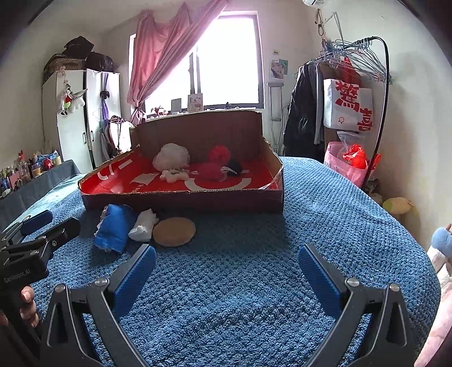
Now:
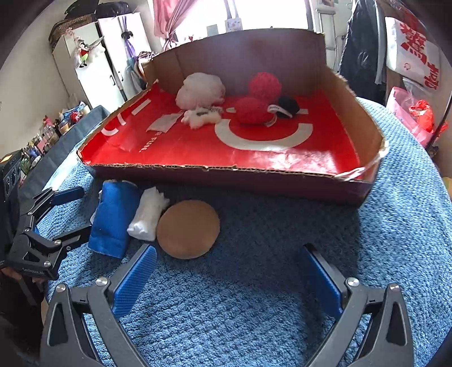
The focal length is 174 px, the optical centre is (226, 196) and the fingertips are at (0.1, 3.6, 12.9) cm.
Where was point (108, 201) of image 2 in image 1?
[113, 214]
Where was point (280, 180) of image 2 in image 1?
[230, 197]
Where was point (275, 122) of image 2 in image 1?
[226, 178]
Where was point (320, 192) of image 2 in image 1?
[253, 202]
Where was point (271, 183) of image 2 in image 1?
[225, 201]
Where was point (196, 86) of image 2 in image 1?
[170, 153]
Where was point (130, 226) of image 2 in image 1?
[131, 231]
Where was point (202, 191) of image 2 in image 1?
[182, 213]
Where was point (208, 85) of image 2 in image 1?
[178, 153]
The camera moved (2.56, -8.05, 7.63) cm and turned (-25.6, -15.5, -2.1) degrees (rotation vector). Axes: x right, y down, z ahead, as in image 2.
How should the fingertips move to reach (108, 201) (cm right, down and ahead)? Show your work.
In image 1: (113, 214)
Lens distortion: significant, but it mostly cancels in the depth
Without the rotation = (113, 214) rotated by (25.6, 15.5, 2.1) degrees = (168, 133)
Shift in y = 133 - 201 = -68 px
Pixels from centre = 133 - 196 = -63 px
Depth = (focal length · move down - pixels from centre · move ahead) / shift = (174 · (-8.05) - (-63) · 7.63) / (-68) = (-1400.7 - (-480.69)) / (-68) = -920.01 / (-68) = 13.5 cm
Right of the camera ≈ -11.1 cm
Down from the camera ≈ 0.5 cm
From the fingertips = (right, down, depth) - fingertips = (-11.1, 0.5, 13.5) - (0.1, 3.6, 12.9) = (-11.2, -3.1, 0.6) cm
Would the fingertips close on that exact spot? no
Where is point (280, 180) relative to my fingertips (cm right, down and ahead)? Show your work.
In image 1: (230, 197)
Lens distortion: small
Without the rotation = (230, 197) rotated by (25.6, 15.5, 2.1) degrees = (284, 112)
Shift in y = 112 - 180 = -68 px
Pixels from centre = 112 - 196 = -84 px
Depth = (focal length · move down - pixels from centre · move ahead) / shift = (174 · (-8.05) - (-84) · 7.63) / (-68) = (-1400.7 - (-640.92)) / (-68) = -759.78 / (-68) = 11.2 cm
Right of the camera = (x - centre x) · depth / focal length = (280 - 226) · 11.2 / 174 = 3.5 cm
Down from the camera = (y - centre y) · depth / focal length = (180 - 196) · 11.2 / 174 = -1.0 cm
From the fingertips = (right, down, depth) - fingertips = (3.5, -1.0, 11.2) - (0.1, 3.6, 12.9) = (3.4, -4.6, -1.7) cm
Would the fingertips close on that exact spot? no
